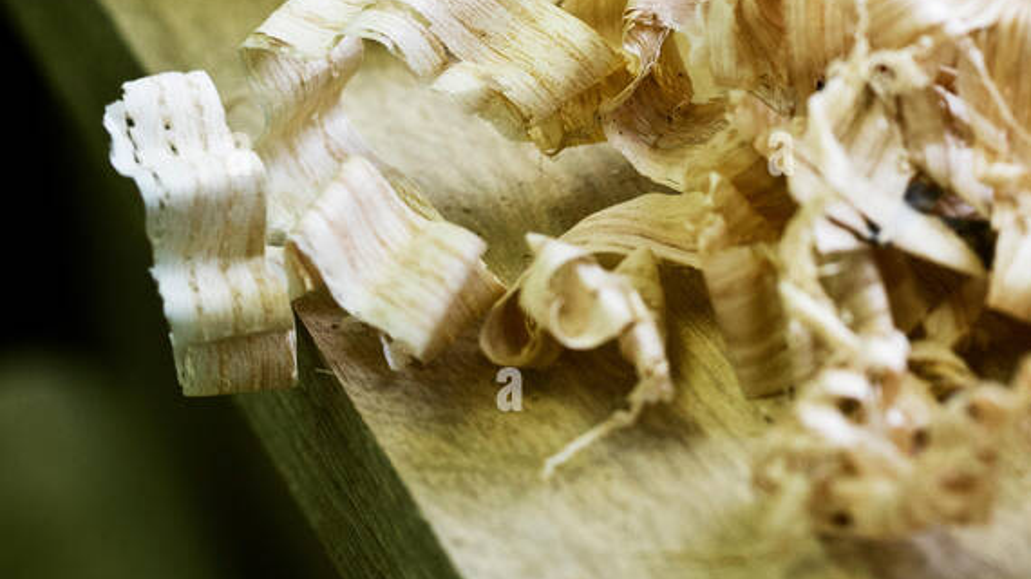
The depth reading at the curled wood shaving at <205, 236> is 380 mm.
